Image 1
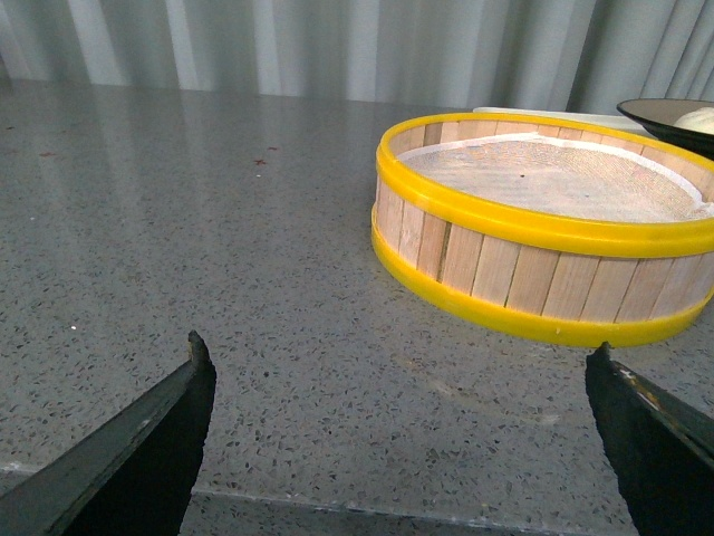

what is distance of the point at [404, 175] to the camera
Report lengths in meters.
0.241
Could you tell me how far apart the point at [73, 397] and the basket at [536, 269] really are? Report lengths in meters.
0.212
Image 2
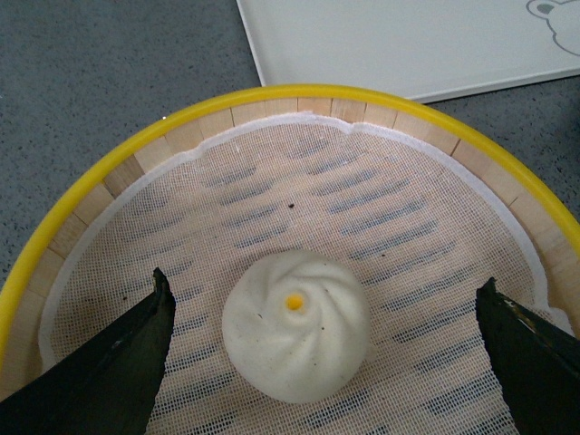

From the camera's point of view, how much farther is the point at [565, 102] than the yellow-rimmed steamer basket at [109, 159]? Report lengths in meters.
0.108
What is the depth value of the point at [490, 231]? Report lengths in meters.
0.166
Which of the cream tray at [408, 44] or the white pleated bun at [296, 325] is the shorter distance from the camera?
white pleated bun
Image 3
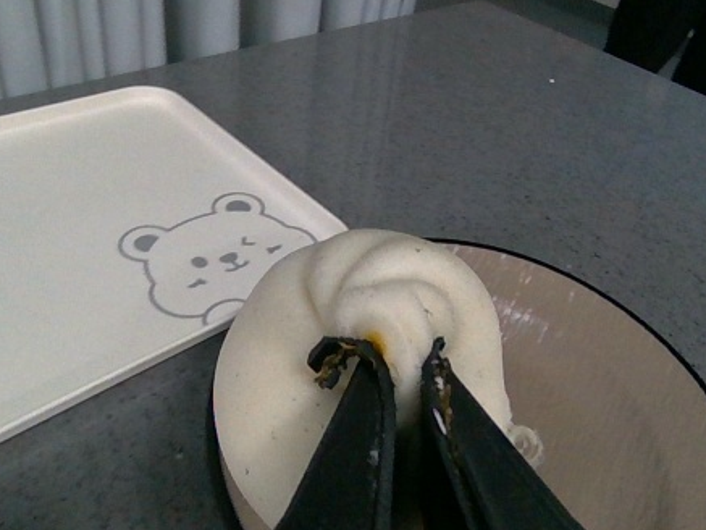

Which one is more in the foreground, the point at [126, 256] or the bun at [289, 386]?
bun at [289, 386]
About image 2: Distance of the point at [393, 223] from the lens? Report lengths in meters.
0.180
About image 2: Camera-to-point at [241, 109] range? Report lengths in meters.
0.181
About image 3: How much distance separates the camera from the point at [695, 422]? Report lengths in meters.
0.282
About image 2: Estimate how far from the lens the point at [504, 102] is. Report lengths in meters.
0.267
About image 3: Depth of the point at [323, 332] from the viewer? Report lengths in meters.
0.108
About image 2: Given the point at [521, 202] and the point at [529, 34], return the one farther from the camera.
point at [529, 34]
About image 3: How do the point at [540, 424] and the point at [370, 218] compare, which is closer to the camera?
point at [540, 424]
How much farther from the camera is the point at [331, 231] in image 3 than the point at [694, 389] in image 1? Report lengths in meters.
0.219
